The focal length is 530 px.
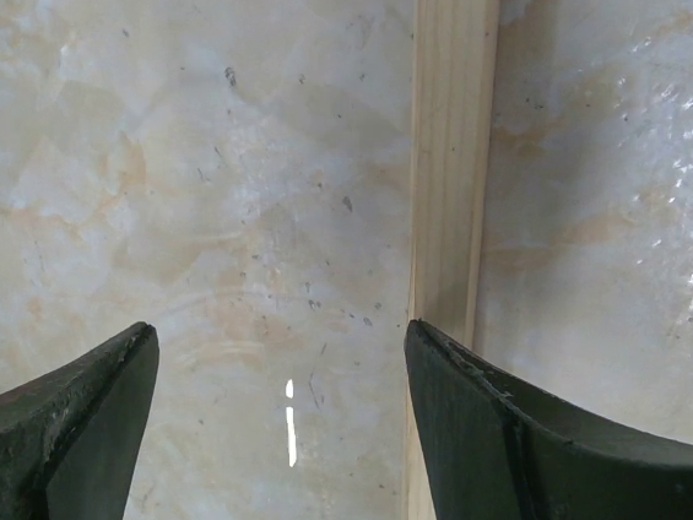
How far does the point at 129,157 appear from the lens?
0.646ft

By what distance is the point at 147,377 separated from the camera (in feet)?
0.44

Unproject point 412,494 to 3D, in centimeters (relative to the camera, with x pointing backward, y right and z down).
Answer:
(-20.5, 2.5, 9.0)

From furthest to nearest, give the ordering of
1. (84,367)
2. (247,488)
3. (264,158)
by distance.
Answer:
1. (247,488)
2. (264,158)
3. (84,367)

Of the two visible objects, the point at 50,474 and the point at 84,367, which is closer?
the point at 50,474

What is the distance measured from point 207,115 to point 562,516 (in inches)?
6.13

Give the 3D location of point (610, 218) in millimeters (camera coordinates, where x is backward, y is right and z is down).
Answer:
(-147, 69, -11)

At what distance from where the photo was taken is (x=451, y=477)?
0.364 ft

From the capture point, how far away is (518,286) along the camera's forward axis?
0.534 feet

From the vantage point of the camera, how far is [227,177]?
0.18m

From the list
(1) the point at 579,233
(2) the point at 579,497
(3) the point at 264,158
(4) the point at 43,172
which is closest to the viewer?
(2) the point at 579,497

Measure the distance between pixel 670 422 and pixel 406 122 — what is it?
11.6 cm

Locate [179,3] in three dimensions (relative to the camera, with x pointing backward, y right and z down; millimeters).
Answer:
(-166, -54, -83)

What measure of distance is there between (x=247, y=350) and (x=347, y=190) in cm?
8.2

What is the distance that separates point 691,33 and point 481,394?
97 millimetres

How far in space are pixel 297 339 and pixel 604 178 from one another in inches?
4.50

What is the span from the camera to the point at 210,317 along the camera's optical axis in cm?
21.2

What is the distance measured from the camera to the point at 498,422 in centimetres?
8.7

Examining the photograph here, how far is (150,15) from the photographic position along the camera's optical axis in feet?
0.56

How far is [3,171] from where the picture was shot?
8.88 inches

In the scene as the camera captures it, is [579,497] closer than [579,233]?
Yes

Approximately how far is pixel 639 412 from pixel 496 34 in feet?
0.38

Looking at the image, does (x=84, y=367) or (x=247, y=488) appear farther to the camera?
(x=247, y=488)
